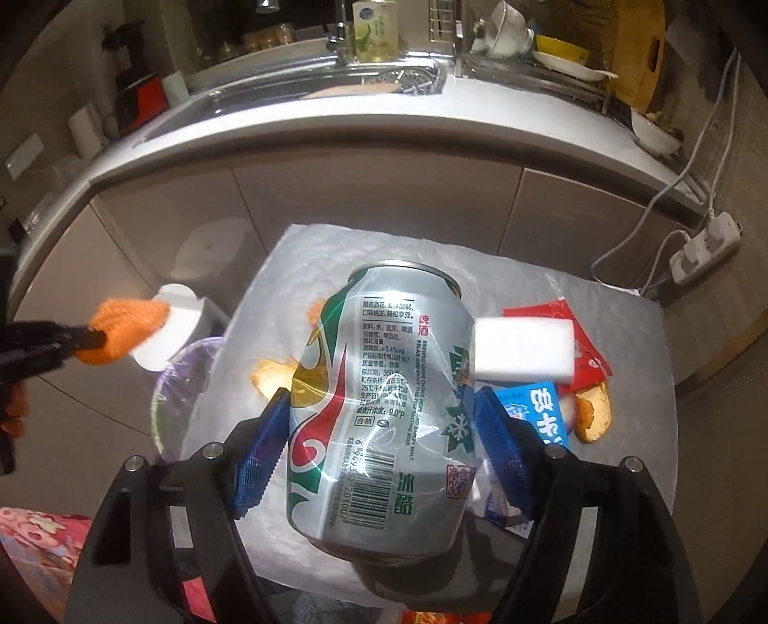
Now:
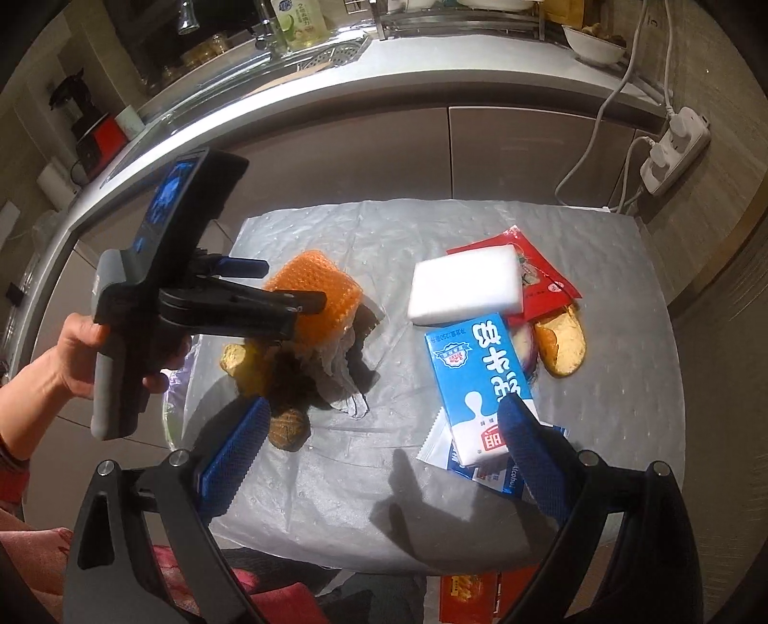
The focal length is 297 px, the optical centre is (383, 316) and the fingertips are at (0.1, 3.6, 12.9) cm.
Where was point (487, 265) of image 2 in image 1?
[548, 336]
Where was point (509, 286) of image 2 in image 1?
[565, 359]
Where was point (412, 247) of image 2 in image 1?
[470, 300]
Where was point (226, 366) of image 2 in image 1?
[258, 383]
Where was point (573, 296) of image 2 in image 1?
[606, 373]
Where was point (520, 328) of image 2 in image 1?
[565, 397]
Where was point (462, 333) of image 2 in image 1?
[522, 396]
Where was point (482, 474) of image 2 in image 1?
[514, 523]
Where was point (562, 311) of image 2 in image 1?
[596, 385]
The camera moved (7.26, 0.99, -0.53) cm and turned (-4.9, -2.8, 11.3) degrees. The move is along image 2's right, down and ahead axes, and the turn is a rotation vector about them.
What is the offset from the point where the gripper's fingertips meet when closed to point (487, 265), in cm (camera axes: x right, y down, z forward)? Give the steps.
Match in image 1: (548, 336)
Lens distortion: too large to triangulate
Depth by eye ≈ 22.6 cm
Right of the camera ≈ 8.4 cm
Down from the camera ≈ -4.1 cm
From the fingertips = (right, down, depth) - fingertips = (8.4, -4.1, 22.6) - (0.1, 3.6, 12.9) = (8.3, -7.7, 9.7) cm
If I closed now, would that point be between the fingertips? no
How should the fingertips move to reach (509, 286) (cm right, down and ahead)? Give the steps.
Match in image 1: (565, 359)
Lens distortion: too large to triangulate
Depth by eye ≈ 21.0 cm
Right of the camera ≈ 9.6 cm
Down from the camera ≈ -2.3 cm
From the fingertips = (right, down, depth) - fingertips = (9.6, -2.3, 21.0) - (0.1, 3.6, 12.9) = (9.5, -5.9, 8.1) cm
If I closed now, would that point be between the fingertips? no
